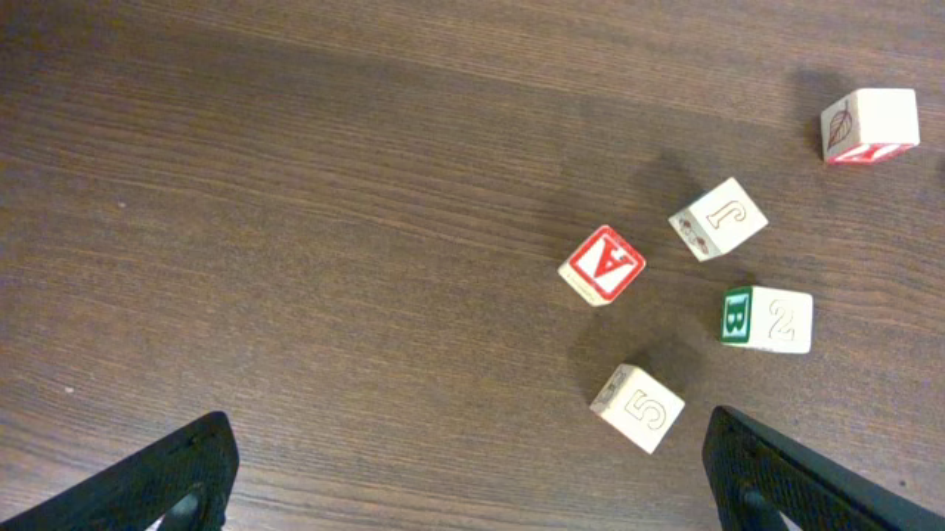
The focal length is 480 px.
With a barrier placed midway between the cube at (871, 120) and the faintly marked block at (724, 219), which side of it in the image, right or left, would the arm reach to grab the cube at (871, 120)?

right

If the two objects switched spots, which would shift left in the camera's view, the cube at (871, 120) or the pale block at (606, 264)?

the cube

